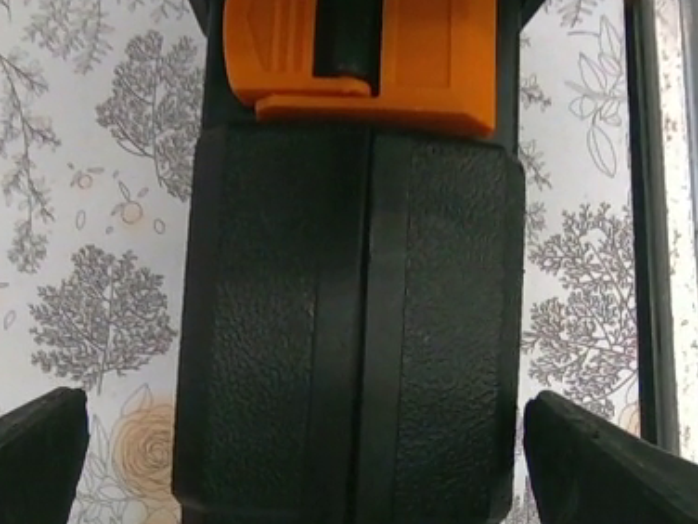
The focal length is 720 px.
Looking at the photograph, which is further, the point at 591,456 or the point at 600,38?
the point at 600,38

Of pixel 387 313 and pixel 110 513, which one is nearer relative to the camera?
pixel 387 313

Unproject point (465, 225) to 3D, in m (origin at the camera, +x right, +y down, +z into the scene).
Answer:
(0.022, -0.007, 0.140)

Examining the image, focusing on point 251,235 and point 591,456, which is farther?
point 251,235

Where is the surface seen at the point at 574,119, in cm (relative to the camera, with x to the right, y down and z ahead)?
(8.6, -5.4, 28.4)

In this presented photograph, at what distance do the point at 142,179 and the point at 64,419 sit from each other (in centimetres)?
18.3

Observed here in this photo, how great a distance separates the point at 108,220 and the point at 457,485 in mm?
212

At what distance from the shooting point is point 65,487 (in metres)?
0.132

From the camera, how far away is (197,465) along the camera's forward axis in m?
0.133

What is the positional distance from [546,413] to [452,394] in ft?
0.060

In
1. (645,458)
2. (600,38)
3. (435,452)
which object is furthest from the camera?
(600,38)

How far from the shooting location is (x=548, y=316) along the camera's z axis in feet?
0.889

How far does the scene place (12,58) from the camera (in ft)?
1.039

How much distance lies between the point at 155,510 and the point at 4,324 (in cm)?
10.1

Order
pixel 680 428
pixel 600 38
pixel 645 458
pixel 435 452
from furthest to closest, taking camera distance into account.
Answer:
pixel 600 38 > pixel 680 428 > pixel 435 452 > pixel 645 458

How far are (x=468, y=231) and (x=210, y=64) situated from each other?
6.1cm

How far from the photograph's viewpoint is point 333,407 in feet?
0.432

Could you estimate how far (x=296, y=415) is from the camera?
13.3cm

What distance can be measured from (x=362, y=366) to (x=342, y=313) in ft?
0.035

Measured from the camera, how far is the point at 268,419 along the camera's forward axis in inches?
5.21

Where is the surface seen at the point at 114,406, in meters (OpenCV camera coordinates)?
(-0.094, 0.058, 0.282)

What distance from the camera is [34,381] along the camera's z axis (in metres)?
0.288

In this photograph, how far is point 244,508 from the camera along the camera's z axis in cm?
13.1
